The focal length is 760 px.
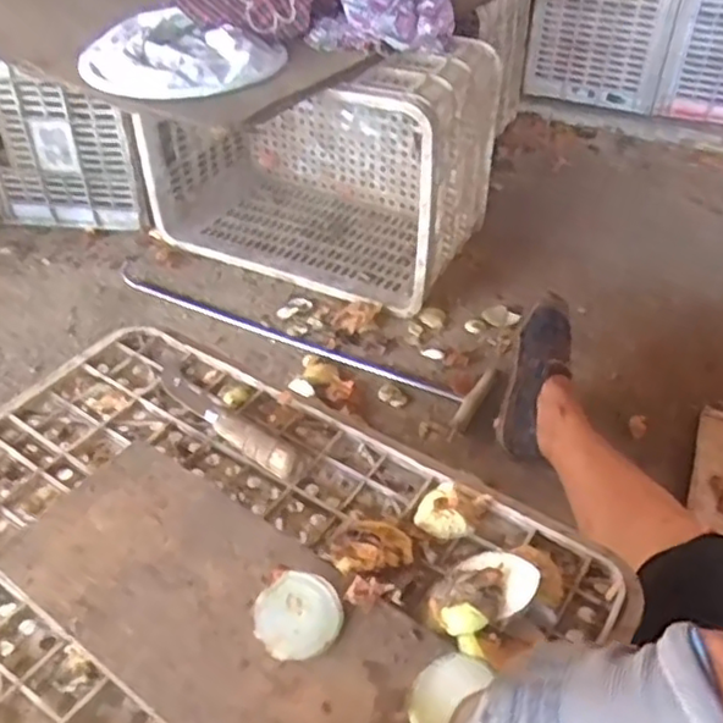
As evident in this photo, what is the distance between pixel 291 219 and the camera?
133.4 centimetres

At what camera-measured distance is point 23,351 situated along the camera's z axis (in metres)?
1.081

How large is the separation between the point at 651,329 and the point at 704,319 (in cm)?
8.4

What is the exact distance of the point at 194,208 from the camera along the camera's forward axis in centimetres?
130.2

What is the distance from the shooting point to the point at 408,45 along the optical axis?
104.6 cm

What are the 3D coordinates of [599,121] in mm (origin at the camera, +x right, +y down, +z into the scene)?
(499, -504, 1590)

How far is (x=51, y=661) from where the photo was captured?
1.535 feet

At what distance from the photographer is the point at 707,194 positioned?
57.28 inches

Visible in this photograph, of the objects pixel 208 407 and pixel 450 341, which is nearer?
pixel 208 407

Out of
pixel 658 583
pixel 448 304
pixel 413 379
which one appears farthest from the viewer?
pixel 448 304

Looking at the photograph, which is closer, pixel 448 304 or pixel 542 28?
pixel 448 304

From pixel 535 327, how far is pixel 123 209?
0.698m

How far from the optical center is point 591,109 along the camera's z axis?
157.8 centimetres

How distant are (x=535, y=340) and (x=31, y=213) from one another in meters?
0.853

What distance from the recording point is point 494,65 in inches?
43.92

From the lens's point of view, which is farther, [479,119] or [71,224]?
[71,224]

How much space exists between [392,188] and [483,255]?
0.206 metres

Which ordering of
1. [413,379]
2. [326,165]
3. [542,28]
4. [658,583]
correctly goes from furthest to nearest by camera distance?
1. [542,28]
2. [326,165]
3. [413,379]
4. [658,583]

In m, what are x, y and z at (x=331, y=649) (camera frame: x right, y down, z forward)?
(-0.018, 0.170, 0.447)

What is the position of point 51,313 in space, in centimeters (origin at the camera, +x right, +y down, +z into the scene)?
(-46.7, -7.3, 114.0)

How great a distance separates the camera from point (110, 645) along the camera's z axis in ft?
1.466

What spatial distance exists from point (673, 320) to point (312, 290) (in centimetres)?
56.5

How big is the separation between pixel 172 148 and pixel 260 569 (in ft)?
2.974
